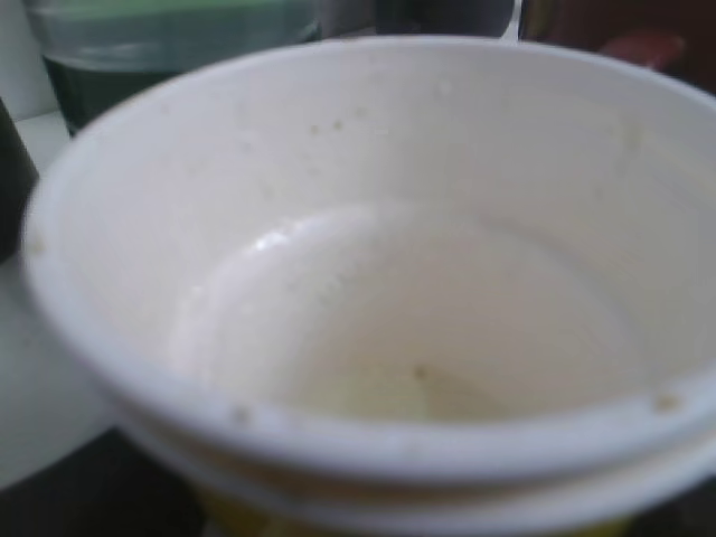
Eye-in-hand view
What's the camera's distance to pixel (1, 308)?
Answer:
0.165 m.
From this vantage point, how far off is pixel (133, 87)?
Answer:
0.098 m.
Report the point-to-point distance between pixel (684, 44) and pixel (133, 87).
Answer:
0.128 m.
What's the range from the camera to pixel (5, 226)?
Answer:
0.182 m.
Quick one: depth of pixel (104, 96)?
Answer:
0.100 m.
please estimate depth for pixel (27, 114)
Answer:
0.281 m.
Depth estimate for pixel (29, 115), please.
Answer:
0.282 m.
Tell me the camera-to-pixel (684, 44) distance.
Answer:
0.137 m.
